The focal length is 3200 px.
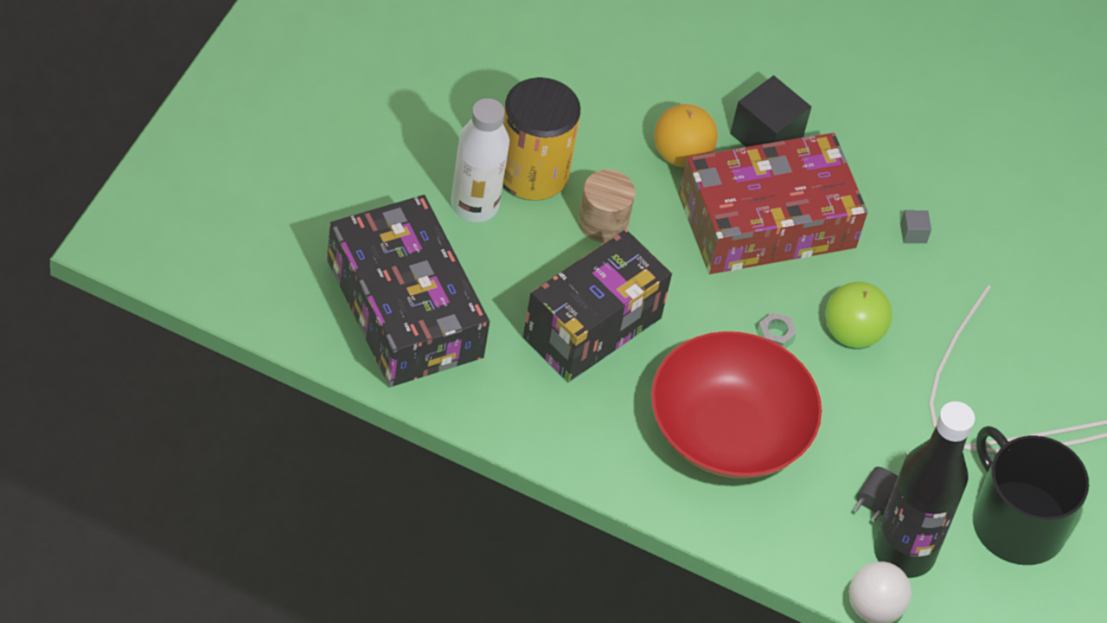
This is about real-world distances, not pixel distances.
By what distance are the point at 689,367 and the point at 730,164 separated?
0.22 meters

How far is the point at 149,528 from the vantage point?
365.0 centimetres

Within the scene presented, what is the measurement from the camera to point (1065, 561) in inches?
117.92

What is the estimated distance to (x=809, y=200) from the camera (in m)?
3.13

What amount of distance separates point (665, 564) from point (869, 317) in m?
0.71

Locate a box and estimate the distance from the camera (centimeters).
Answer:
(407, 290), 301.2 centimeters

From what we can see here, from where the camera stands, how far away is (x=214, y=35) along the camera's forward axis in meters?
3.24

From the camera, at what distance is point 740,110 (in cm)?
320.5

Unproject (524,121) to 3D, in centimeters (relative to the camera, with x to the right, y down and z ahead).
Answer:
(-2.8, -18.3, 308.3)

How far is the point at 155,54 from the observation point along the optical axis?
4040 millimetres

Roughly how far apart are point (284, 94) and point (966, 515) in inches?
31.47

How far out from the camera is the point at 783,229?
3109 mm

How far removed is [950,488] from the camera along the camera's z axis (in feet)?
9.34

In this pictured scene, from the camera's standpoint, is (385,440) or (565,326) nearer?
(565,326)

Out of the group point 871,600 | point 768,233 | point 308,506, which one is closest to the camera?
point 871,600

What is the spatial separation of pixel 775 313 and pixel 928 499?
0.32 meters

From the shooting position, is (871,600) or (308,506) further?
(308,506)

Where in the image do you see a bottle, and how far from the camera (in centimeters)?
(481,163), 306.7 centimeters

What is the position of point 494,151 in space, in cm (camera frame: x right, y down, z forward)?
(-5.7, -15.2, 306.0)
